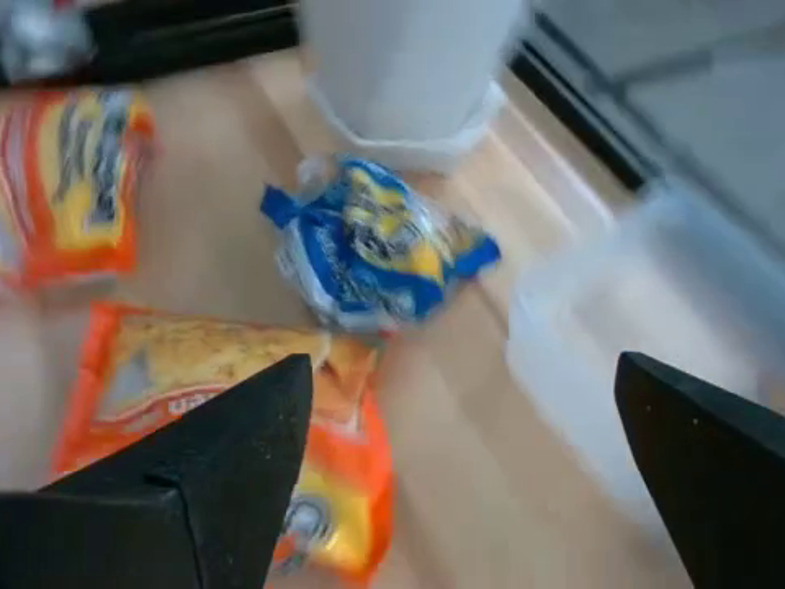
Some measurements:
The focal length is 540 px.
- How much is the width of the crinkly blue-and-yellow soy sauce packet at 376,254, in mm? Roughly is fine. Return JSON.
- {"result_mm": 75}
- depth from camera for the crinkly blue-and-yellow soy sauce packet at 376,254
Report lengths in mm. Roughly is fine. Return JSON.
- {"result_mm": 245}
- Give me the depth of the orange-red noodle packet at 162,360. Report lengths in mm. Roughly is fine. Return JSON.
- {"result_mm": 228}
